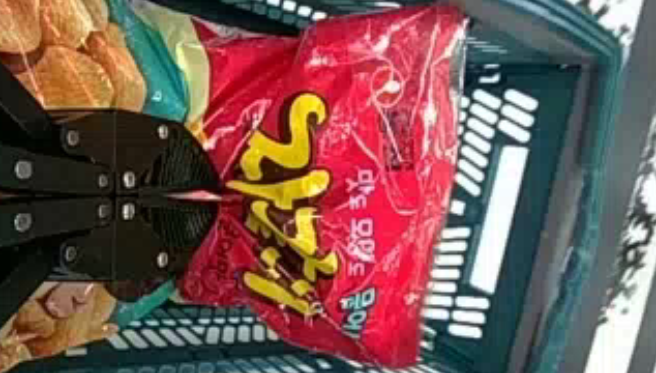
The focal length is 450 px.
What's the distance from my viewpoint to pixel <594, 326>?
Around 1978 millimetres.
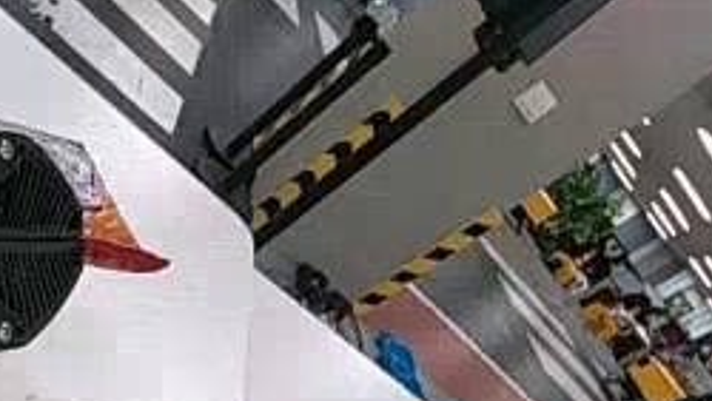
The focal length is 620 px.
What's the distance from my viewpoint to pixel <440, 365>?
Around 3414 millimetres.
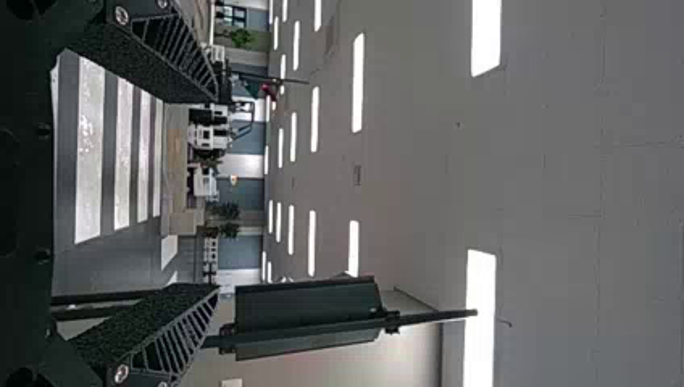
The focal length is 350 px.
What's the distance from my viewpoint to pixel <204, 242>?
Around 14265 millimetres.
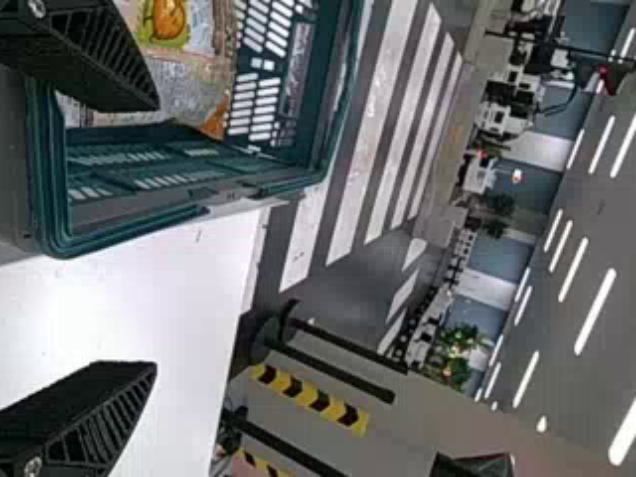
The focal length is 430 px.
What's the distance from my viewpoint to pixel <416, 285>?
Around 9427 millimetres.
